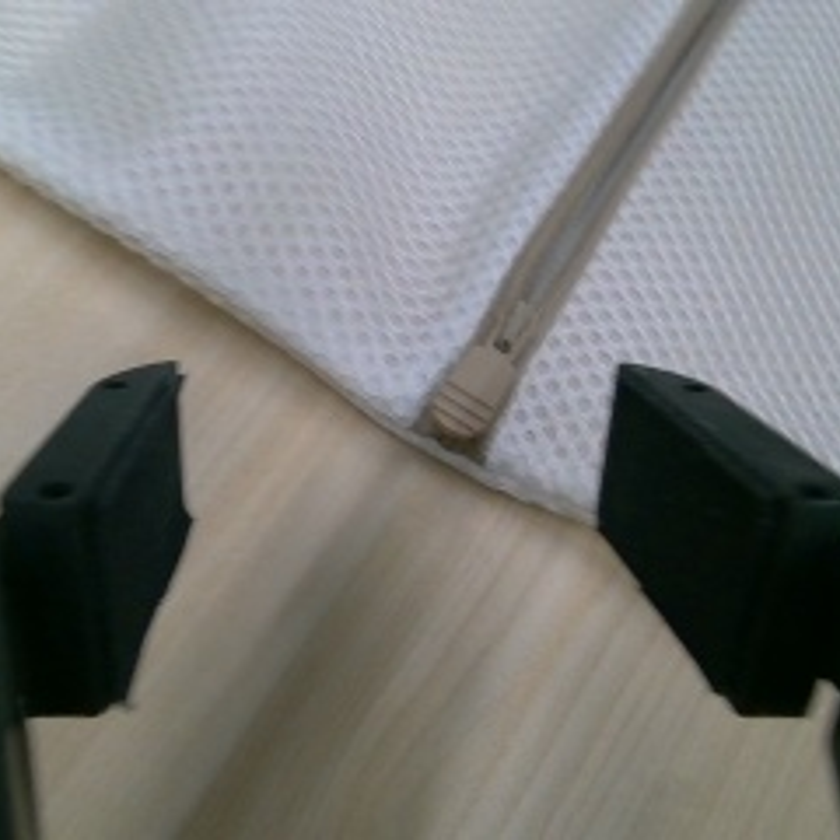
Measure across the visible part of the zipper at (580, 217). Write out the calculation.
True span ≈ 1.2 cm
Opposite edges: (555, 203), (604, 231)
Span in the image = √((604 − 555)² + (231 − 203)²) = 56 px
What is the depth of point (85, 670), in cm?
7.5
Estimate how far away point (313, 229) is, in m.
0.156
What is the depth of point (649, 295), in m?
0.158
